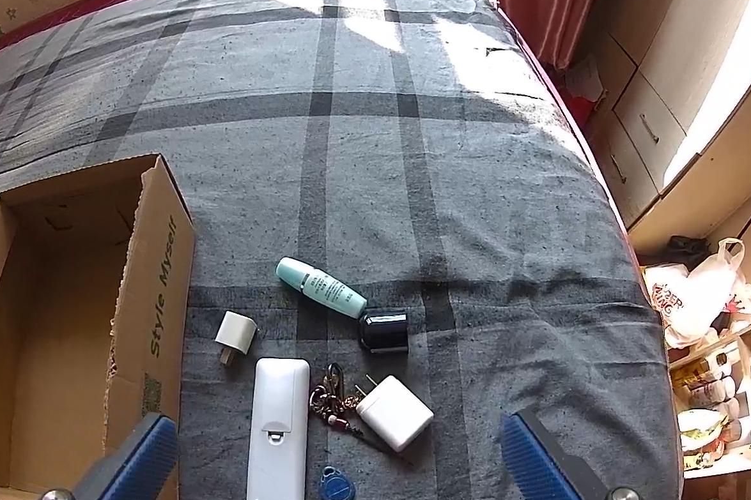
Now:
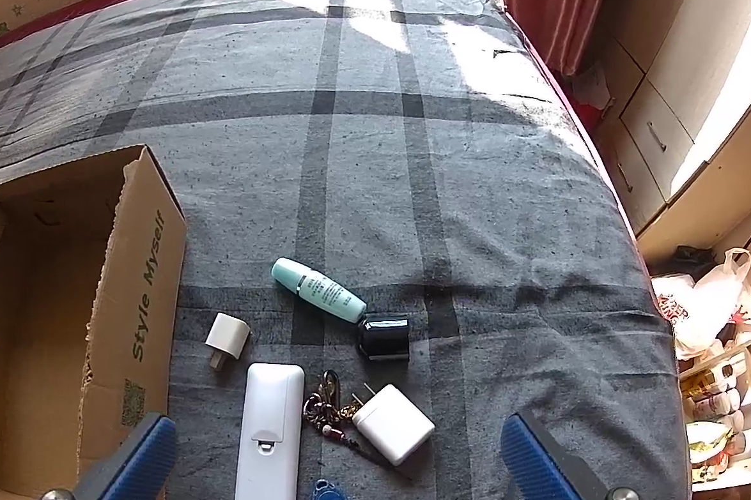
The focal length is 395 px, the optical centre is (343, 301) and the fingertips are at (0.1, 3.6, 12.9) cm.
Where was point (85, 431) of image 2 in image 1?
[111, 420]
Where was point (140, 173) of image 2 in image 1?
[156, 180]
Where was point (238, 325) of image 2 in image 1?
[245, 322]
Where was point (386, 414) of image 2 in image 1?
[388, 403]
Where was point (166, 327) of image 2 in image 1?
[178, 325]
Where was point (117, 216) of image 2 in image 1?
[137, 221]
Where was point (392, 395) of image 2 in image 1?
[393, 386]
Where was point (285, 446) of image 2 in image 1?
[293, 436]
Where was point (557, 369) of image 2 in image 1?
[549, 359]
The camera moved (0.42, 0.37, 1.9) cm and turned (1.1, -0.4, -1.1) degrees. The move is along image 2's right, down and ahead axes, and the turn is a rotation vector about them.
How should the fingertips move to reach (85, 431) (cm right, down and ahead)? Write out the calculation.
Same point in image 1: (111, 420)
Lens distortion: too large to triangulate
Depth ≈ 18.1 cm
Right of the camera ≈ -14.7 cm
Down from the camera ≈ 7.4 cm
Offset = (right, down, depth) - fingertips = (-14.7, 7.4, 18.1) - (0.1, 3.6, 12.9) = (-14.8, 3.8, 5.2) cm
Between the fingers? no
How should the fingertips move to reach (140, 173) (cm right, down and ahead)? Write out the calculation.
Same point in image 1: (156, 180)
Lens distortion: too large to triangulate
Depth ≈ 26.7 cm
Right of the camera ≈ -15.8 cm
Down from the camera ≈ -10.0 cm
Offset = (right, down, depth) - fingertips = (-15.8, -10.0, 26.7) - (0.1, 3.6, 12.9) = (-15.9, -13.6, 13.8) cm
Between the fingers? no
